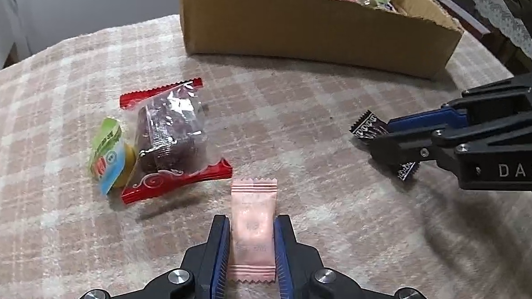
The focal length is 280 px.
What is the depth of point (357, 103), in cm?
20.2
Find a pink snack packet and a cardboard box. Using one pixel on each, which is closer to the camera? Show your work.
Pink snack packet: pixel (253, 197), depth ≈ 12.9 cm
Cardboard box: pixel (250, 19), depth ≈ 18.8 cm
Compare the depths: 12.9 < 18.8
Closer to the camera: pink snack packet
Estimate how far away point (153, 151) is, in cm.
12.5
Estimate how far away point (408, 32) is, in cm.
18.9
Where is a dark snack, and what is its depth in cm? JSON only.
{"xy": [368, 125], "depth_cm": 17.6}
